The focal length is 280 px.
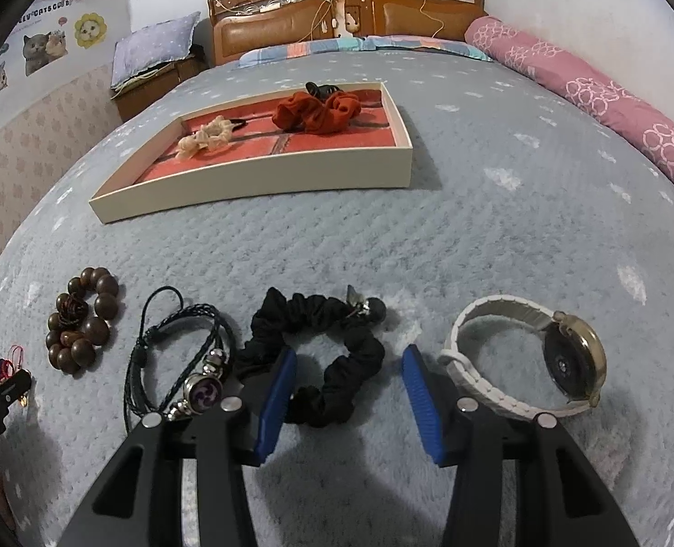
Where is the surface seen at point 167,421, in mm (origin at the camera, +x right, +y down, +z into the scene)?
(-50, 43, 63)

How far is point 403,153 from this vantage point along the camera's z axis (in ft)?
0.59

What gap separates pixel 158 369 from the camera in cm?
12.6

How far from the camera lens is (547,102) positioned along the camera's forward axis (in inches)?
17.42

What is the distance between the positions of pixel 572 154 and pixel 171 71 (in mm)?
1938

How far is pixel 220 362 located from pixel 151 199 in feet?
0.62

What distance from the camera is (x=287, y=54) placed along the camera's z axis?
40.68 inches

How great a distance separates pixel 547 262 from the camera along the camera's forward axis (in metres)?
0.15

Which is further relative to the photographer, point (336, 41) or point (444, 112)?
point (336, 41)

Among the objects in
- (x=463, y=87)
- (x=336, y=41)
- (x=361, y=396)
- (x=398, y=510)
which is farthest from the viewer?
(x=336, y=41)

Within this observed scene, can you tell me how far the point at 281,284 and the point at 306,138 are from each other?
0.20 meters

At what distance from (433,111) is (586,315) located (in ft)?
1.11

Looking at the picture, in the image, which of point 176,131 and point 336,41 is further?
point 336,41

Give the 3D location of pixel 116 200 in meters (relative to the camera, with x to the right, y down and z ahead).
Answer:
(-0.224, -0.074, 0.211)

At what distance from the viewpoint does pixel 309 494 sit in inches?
3.36

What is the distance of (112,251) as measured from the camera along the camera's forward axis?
7.87 inches

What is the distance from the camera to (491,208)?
7.27 inches

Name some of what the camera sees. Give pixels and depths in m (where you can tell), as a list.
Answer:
- black scrunchie [320,352]: 0.128 m
- wall sticker [43,35]
- tray [257,180]: 0.202 m
